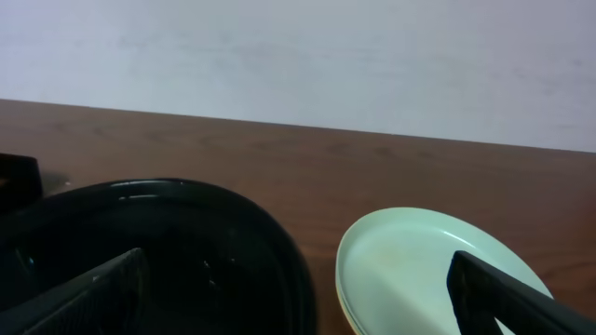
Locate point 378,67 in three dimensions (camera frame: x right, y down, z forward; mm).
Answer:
(152, -181, 550)

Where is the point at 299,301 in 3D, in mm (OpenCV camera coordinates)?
(4, 117, 261)

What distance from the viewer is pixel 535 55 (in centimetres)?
51.2

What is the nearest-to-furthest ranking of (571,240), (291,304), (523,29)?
(291,304), (571,240), (523,29)

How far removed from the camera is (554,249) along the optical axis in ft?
1.142

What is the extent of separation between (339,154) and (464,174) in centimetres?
20.5

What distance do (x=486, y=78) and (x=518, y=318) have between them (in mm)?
590

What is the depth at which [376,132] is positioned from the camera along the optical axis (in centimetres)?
61.6

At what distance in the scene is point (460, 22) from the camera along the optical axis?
50.0 centimetres

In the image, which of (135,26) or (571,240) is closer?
(571,240)

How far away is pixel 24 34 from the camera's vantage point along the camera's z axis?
0.588 metres

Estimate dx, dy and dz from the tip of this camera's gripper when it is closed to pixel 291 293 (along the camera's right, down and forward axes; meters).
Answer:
(-0.003, 0.080, 0.176)

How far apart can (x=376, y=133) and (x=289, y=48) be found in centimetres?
23.9

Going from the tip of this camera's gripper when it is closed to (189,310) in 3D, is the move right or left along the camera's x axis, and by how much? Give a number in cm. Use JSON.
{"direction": "left", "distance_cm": 9.1}

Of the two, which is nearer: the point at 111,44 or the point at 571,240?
the point at 571,240

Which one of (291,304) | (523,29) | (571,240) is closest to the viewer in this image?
(291,304)

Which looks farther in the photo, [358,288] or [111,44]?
[111,44]

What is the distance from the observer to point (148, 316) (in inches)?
9.91

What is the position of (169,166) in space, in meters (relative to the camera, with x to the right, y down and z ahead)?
(-0.195, 0.000, 0.466)

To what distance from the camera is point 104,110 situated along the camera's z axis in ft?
2.131

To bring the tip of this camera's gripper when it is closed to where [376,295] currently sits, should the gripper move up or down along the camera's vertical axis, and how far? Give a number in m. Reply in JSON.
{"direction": "down", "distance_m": 0.084}

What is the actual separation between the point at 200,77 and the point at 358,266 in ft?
1.530

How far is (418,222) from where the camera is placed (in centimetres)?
33.2

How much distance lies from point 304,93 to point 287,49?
0.283 feet

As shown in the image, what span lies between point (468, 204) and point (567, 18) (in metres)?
0.354

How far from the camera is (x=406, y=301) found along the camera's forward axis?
0.274 metres

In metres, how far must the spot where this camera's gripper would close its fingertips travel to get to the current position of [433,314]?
0.229
